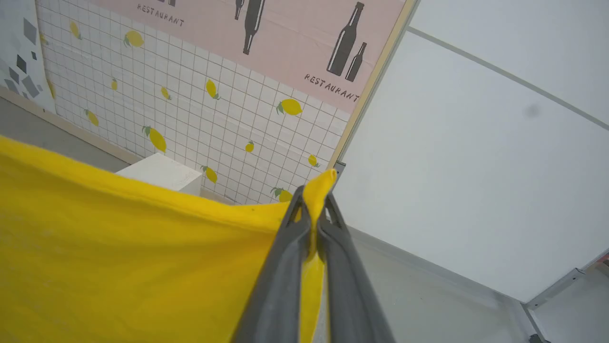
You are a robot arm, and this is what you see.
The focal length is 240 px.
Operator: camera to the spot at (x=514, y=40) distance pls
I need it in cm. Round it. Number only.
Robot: 65
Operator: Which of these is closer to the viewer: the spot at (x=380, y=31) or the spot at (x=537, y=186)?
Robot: spot at (x=380, y=31)
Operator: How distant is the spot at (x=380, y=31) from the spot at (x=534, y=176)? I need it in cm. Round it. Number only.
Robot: 75
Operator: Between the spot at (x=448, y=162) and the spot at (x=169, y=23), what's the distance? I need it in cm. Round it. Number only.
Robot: 105
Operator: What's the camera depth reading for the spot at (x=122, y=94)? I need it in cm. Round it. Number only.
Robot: 88
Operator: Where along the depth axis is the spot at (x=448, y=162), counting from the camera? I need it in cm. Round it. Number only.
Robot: 86
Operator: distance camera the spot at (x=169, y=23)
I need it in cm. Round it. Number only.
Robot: 71
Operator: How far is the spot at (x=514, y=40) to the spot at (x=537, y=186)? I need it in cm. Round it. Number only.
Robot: 52
